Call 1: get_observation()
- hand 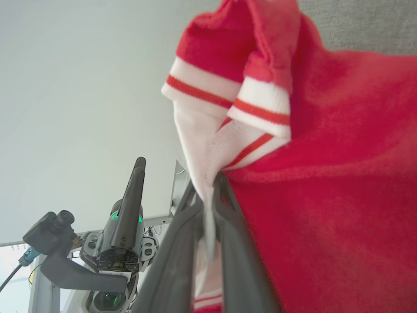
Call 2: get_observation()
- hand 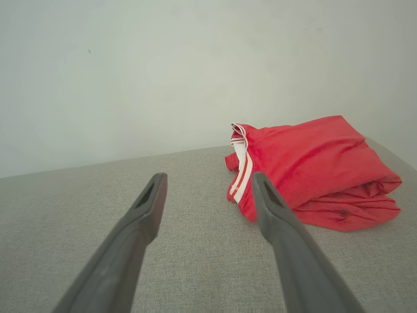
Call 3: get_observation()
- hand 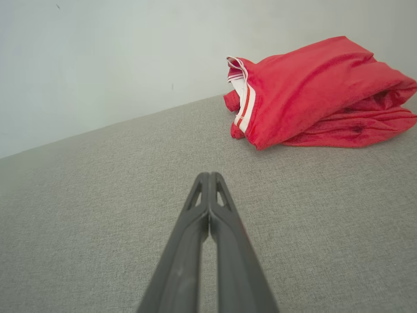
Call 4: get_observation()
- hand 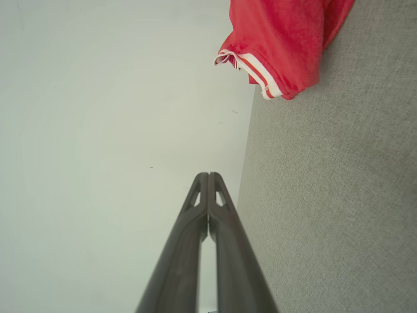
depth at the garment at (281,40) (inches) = 6.4
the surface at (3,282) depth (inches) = 34.5
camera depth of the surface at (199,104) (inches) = 22.1
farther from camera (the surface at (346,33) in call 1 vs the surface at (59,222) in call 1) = surface at (59,222) in call 1
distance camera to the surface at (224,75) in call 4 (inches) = 20.8
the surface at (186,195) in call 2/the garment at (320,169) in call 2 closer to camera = garment at (320,169) in call 2
